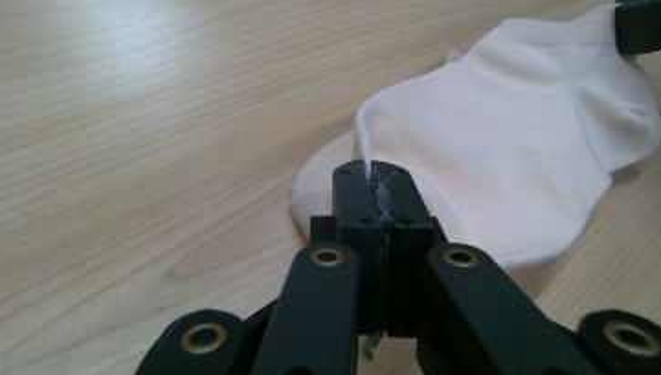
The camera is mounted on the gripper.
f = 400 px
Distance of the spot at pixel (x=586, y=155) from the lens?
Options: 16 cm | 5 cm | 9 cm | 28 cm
16 cm
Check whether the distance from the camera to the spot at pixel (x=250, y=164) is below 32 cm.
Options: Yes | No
Yes
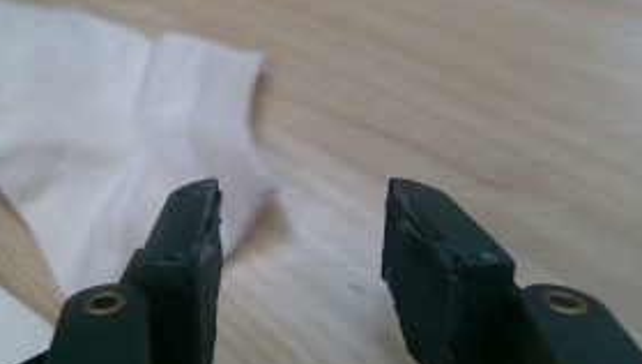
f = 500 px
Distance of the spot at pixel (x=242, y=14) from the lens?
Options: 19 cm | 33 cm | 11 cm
19 cm
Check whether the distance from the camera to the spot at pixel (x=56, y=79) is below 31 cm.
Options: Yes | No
Yes
